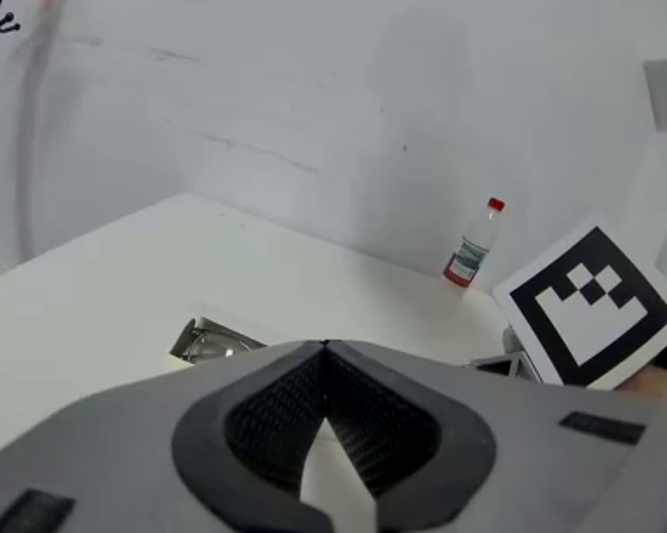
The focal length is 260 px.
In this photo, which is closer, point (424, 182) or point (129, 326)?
point (129, 326)

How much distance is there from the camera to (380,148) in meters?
0.523

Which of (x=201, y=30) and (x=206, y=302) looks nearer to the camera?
(x=206, y=302)

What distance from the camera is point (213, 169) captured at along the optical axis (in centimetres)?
53.3

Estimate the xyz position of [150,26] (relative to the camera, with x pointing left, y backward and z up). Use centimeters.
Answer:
(44.1, -37.2, 54.0)

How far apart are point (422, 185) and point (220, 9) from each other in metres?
0.618

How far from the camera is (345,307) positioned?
1.369ft

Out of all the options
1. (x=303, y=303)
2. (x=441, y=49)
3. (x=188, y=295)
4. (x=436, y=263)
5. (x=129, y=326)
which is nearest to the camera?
(x=129, y=326)

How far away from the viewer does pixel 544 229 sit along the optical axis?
24.31 inches

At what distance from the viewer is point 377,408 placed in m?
0.085

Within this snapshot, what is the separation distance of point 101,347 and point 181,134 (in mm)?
501

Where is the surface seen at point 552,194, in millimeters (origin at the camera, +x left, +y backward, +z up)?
(-594, -576, 163)

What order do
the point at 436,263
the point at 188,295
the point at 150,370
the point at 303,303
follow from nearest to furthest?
the point at 150,370, the point at 188,295, the point at 303,303, the point at 436,263

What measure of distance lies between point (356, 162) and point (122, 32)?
0.687 meters

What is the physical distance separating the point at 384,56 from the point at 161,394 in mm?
620

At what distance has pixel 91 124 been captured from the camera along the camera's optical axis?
46.6 centimetres

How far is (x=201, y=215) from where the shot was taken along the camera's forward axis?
48.0cm

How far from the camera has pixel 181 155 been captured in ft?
1.691

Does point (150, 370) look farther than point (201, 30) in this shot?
No

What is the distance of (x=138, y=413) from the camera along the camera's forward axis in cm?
5.5

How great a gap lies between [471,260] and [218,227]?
50.9 centimetres

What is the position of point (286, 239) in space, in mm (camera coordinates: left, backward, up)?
(97, -538, 54)

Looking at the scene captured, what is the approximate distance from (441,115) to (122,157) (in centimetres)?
78.2
